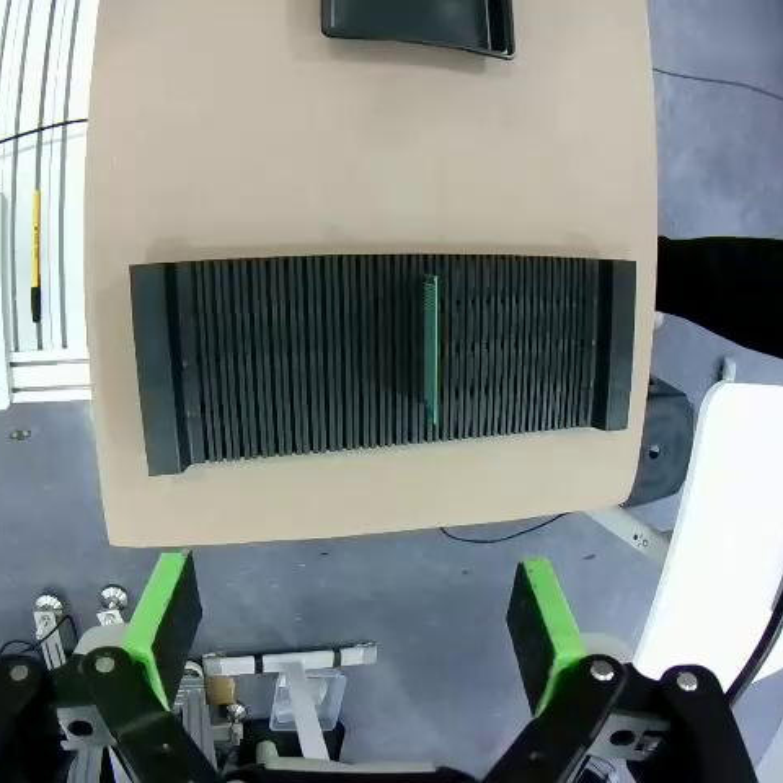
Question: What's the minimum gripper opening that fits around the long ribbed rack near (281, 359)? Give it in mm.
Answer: I'd say 179 mm.

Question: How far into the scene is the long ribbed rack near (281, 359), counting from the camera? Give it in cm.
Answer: The long ribbed rack near (281, 359) sits about 50.6 cm away.

